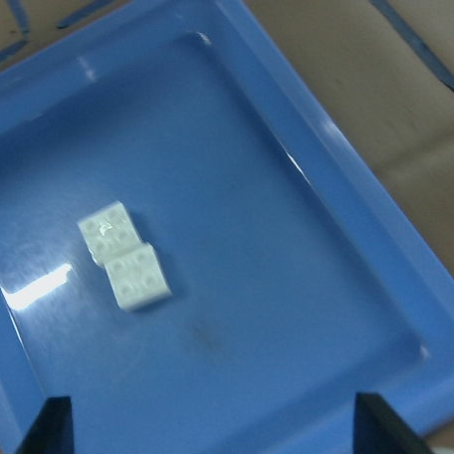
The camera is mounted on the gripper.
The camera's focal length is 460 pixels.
Prompt: gripper pushed 400 mm where it points... still short of the shallow blue plastic tray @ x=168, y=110?
Response: no

Prompt: how much further forward from the gripper tips to the block @ x=135, y=274
Response: 128 mm

Prompt: Compute the x-y correction (gripper frame, no approach) needed to point the gripper at the shallow blue plastic tray.
Response: 18 mm to the left / 136 mm up

Prompt: Is the block @ x=135, y=274 to the gripper's left or to its right?
Response: left

